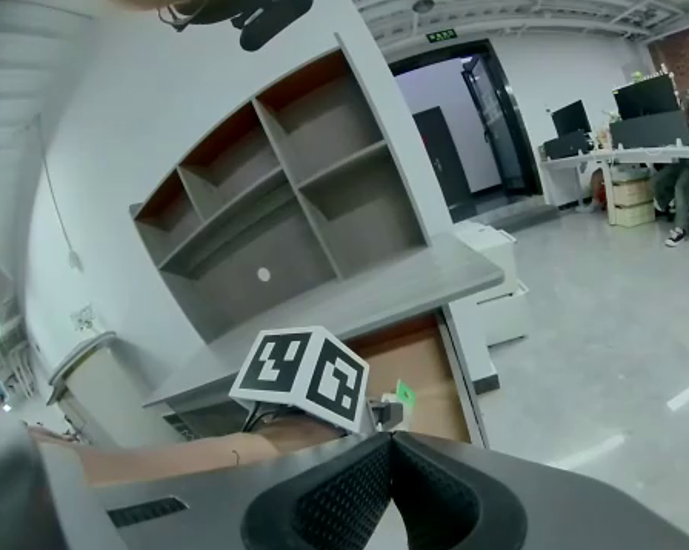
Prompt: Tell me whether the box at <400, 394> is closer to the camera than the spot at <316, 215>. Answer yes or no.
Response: Yes

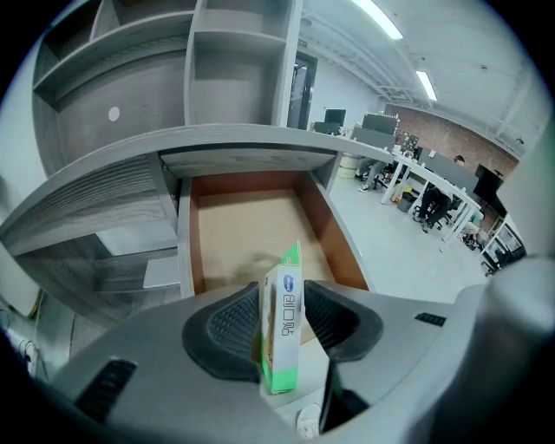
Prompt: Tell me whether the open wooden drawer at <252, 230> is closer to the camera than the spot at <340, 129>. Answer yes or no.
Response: Yes

